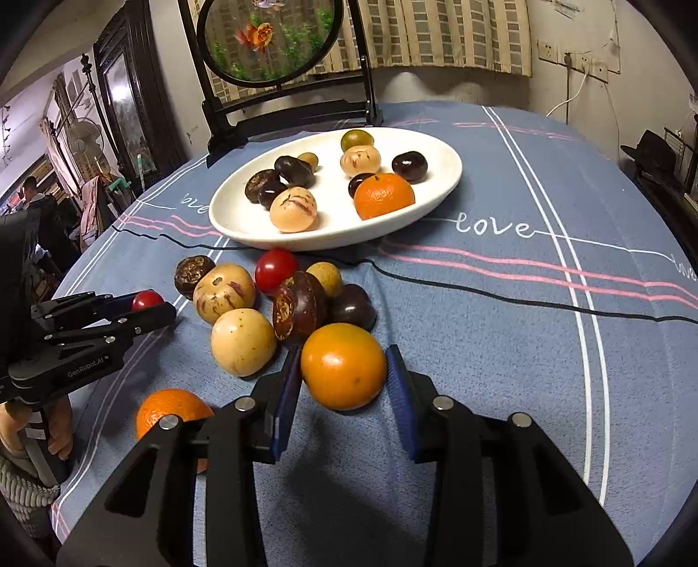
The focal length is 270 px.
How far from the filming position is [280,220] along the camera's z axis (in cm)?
20.1

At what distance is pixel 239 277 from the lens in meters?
0.166

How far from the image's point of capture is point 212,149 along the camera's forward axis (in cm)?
46.8

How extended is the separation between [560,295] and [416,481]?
138mm

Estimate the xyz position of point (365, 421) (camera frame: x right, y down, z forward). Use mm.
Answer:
(9, 64, 113)

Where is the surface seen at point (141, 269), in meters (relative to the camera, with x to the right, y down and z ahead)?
(-0.237, -0.017, 0.245)

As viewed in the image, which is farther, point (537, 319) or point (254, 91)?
point (254, 91)

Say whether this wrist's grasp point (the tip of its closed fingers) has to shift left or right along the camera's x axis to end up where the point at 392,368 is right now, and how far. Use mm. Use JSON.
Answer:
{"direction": "right", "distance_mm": 18}

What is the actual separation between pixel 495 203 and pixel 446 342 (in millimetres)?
146

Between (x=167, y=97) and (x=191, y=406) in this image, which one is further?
(x=167, y=97)

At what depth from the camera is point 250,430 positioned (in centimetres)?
6.8

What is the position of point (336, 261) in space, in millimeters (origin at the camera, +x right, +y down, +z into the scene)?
(-7, -17, 195)

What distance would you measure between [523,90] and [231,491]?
1.214 meters

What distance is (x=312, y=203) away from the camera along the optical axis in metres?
0.202

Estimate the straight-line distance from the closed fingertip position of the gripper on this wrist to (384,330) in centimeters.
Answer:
2.8

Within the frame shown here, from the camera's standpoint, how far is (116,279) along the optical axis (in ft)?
0.810

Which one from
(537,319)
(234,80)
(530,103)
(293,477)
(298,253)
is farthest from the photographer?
(530,103)

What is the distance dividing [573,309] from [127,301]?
32.4 centimetres

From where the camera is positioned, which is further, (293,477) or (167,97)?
(167,97)

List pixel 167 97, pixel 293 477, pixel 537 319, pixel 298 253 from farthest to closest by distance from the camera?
pixel 167 97
pixel 298 253
pixel 537 319
pixel 293 477

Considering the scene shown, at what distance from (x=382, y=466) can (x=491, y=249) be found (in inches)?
6.12

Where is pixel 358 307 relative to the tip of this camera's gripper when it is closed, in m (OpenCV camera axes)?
(0.005, -0.025, 0.008)

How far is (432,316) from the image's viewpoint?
0.147 m

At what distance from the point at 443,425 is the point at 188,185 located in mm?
516

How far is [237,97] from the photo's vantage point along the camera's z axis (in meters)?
0.936

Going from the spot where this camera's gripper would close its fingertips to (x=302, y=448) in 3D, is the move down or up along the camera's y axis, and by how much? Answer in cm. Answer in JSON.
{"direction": "down", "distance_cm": 4.1}

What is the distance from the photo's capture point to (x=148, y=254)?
26.3 centimetres
